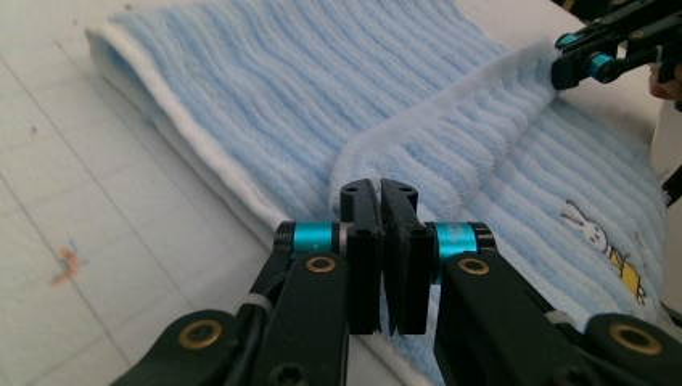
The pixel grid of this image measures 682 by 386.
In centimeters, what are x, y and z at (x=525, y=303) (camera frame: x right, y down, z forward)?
(3.2, 1.9, 6.0)

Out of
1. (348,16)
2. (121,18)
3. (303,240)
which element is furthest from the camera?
(348,16)

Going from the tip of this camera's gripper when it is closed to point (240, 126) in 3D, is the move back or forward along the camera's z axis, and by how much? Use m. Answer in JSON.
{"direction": "forward", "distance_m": 0.029}

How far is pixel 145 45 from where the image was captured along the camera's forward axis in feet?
0.461

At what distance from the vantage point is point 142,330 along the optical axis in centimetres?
9.5

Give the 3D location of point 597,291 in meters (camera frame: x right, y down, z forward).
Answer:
(0.098, 0.038, 0.133)

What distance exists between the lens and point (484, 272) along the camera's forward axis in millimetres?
69

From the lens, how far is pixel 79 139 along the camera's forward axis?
12.3cm

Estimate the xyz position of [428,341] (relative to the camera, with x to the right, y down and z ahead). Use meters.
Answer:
(0.024, 0.041, 0.095)

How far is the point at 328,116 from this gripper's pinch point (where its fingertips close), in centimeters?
6.7

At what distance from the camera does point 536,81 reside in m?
0.229

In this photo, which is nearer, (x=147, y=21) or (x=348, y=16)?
(x=147, y=21)

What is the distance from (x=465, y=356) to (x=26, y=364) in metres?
0.102

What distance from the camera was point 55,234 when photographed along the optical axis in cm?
10.2

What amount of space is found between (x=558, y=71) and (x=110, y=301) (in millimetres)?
277

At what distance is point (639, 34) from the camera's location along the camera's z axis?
0.217 meters

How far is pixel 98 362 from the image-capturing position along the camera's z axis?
0.088 metres

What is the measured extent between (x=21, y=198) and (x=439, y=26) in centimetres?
25.8

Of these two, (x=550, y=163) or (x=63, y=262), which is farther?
(x=550, y=163)

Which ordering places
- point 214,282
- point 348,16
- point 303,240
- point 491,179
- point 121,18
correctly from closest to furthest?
point 303,240 < point 214,282 < point 121,18 < point 491,179 < point 348,16

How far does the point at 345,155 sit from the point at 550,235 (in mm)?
102

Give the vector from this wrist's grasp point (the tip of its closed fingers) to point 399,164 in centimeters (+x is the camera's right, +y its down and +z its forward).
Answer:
(1.5, -1.9, 3.5)

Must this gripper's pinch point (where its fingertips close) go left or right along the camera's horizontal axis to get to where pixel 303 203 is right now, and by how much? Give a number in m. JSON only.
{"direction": "left", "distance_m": 0.022}

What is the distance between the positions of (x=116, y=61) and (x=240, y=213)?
0.276ft

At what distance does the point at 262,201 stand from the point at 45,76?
10.5 centimetres

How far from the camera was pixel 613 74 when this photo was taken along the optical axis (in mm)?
224

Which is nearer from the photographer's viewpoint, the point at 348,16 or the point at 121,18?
the point at 121,18
